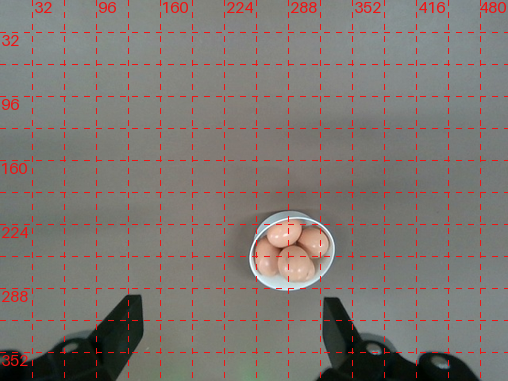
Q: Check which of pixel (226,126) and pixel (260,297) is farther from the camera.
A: Pixel (260,297) is farther.
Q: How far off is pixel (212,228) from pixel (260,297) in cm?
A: ~14.6 cm
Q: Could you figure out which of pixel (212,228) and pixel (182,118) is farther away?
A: Looks like pixel (212,228).
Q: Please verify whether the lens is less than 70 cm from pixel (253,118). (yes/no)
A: Yes.
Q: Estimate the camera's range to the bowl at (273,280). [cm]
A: The depth is 42.8 cm.
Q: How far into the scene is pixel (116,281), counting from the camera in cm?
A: About 45.4 cm from the camera.
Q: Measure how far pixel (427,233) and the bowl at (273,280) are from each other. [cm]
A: Looks like 25.6 cm.
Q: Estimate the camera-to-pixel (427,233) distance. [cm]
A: Around 47.7 cm.
